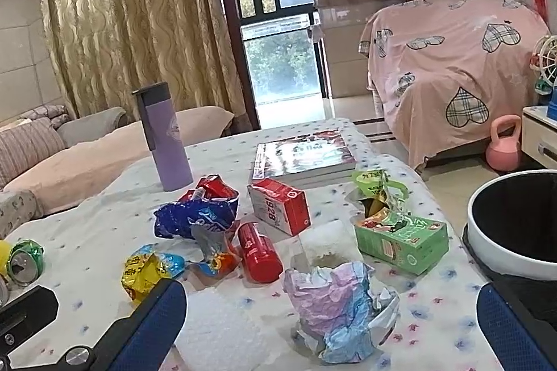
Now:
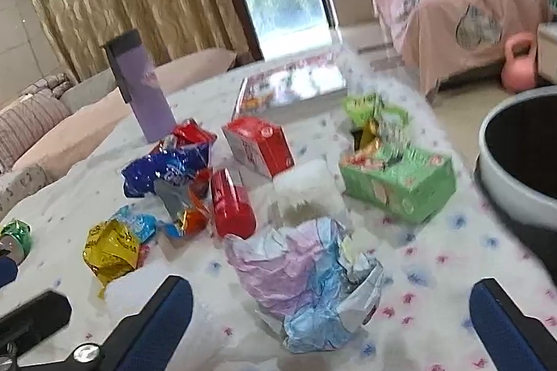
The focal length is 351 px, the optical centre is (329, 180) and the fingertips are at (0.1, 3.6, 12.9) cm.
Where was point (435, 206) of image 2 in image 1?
[432, 261]
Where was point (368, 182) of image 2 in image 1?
[378, 240]
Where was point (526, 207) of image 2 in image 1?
[504, 261]
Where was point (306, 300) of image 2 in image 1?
[339, 322]
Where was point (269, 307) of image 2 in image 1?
[313, 325]
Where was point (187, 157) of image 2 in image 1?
[218, 208]
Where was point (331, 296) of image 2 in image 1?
[362, 317]
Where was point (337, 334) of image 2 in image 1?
[363, 348]
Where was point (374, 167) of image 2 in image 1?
[384, 229]
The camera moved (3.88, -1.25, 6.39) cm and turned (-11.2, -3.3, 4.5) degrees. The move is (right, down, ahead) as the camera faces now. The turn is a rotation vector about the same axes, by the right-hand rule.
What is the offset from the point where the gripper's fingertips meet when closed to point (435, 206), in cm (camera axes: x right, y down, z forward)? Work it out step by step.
Match in image 1: (432, 261)
Lens distortion: too large to triangulate
Depth ≈ 24.5 cm
Right of the camera ≈ 7.7 cm
Down from the camera ≈ 1.9 cm
Offset = (right, down, depth) − fingertips = (7.7, 1.9, 24.5) − (0.1, 3.6, 12.9) = (7.6, -1.7, 11.6) cm
Between the fingers? no
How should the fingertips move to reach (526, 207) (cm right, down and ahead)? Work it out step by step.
Match in image 1: (504, 261)
Lens distortion: too large to triangulate
Depth ≈ 20.0 cm
Right of the camera ≈ 12.7 cm
Down from the camera ≈ 1.7 cm
Offset = (right, down, depth) − fingertips = (12.7, 1.7, 20.0) − (0.1, 3.6, 12.9) = (12.6, -1.9, 7.1) cm
Between the fingers? no
